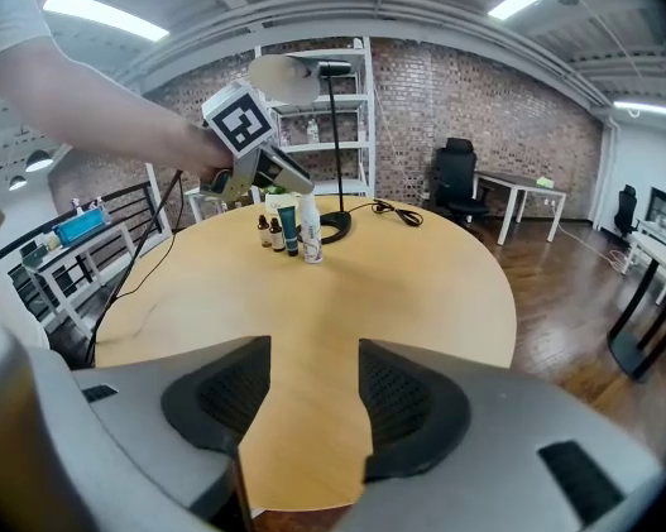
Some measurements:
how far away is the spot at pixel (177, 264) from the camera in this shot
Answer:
40.6 cm
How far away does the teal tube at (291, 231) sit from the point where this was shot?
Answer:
40.4 cm
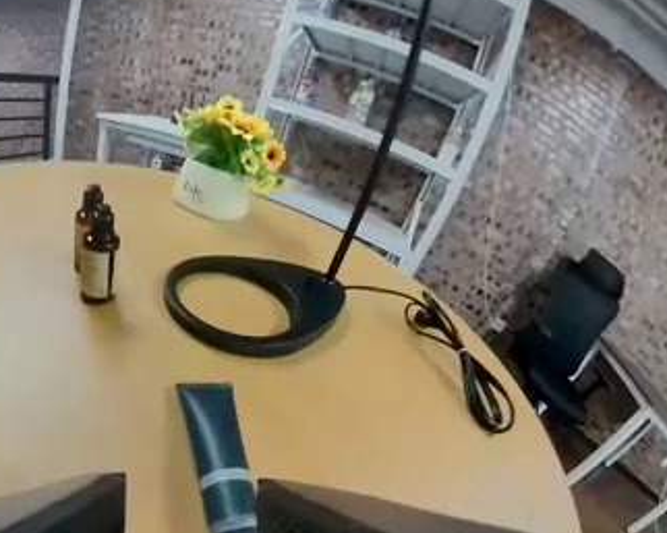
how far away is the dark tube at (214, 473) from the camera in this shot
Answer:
12.3 cm
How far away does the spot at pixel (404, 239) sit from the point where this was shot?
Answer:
199.4 cm
